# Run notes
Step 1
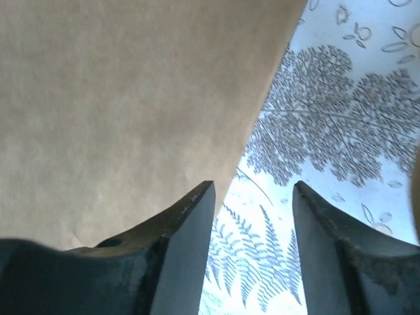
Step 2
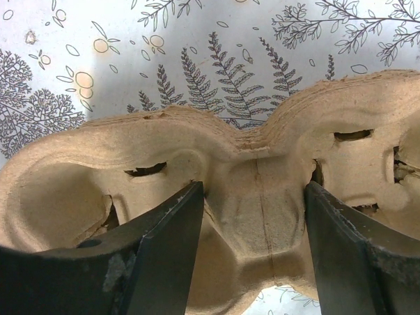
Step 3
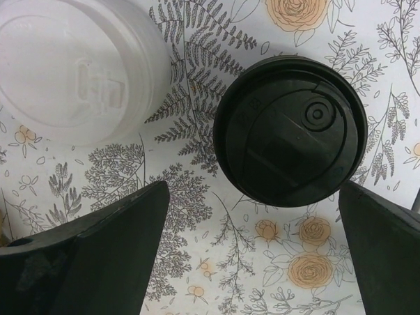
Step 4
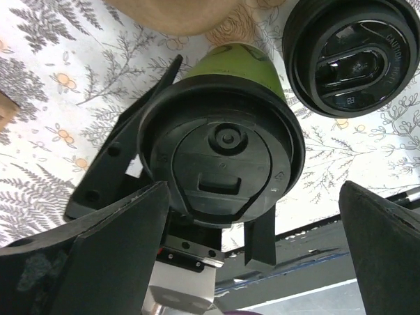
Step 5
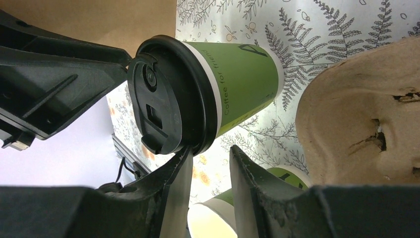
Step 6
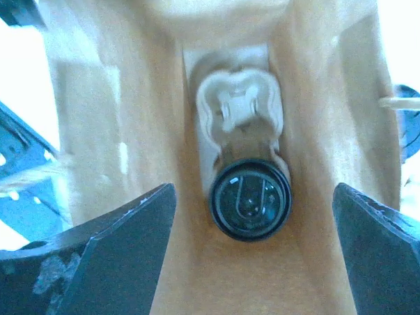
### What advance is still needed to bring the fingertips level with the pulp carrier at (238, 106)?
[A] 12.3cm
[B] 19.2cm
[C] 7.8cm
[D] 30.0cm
B

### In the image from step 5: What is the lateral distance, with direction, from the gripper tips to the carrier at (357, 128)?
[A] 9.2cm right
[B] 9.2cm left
A

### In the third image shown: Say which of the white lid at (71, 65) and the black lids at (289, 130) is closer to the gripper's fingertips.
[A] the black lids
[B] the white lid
A

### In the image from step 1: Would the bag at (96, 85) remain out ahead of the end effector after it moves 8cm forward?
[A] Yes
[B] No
B

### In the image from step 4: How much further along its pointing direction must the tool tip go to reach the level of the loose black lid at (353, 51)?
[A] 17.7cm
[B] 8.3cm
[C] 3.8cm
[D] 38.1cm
B

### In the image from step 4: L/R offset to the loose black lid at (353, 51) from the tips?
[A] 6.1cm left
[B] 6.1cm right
B

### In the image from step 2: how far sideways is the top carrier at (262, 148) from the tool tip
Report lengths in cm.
0.4cm right.

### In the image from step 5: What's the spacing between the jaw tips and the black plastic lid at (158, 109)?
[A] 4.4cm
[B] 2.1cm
A

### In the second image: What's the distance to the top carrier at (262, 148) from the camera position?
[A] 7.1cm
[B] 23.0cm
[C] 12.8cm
C

